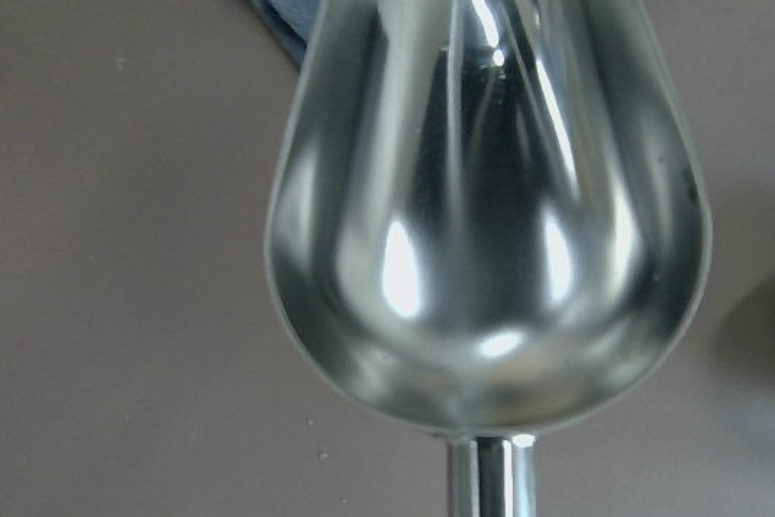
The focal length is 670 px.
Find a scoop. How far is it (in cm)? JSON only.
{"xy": [487, 244], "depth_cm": 12.6}
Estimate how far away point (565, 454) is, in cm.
41.3
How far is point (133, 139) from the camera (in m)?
0.346
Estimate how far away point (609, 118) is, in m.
0.170
